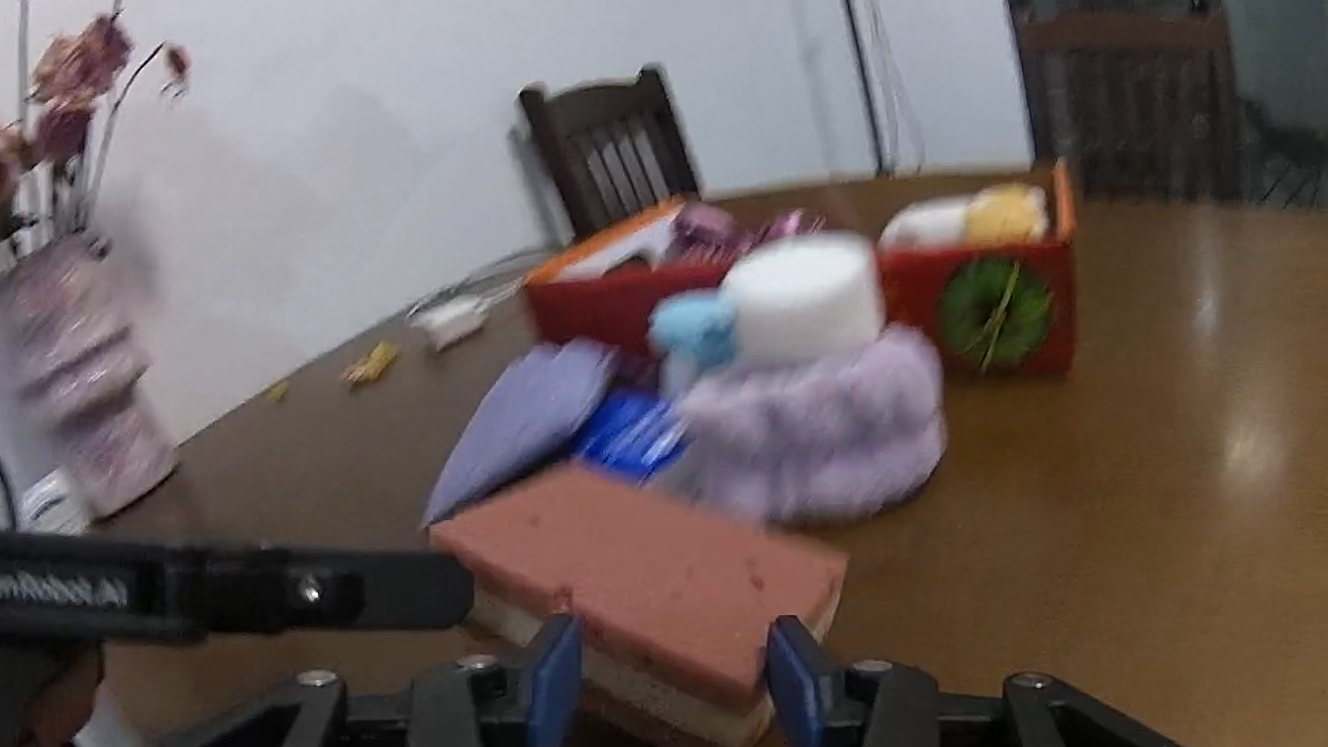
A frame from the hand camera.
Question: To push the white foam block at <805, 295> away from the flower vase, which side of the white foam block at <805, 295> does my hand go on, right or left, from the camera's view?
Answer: left

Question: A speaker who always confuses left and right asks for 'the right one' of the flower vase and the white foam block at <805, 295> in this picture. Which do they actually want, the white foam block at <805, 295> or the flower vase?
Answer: the flower vase

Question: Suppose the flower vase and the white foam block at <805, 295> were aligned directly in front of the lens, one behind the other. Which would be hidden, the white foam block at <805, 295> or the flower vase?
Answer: the flower vase

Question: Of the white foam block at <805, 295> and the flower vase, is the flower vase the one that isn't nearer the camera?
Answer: yes

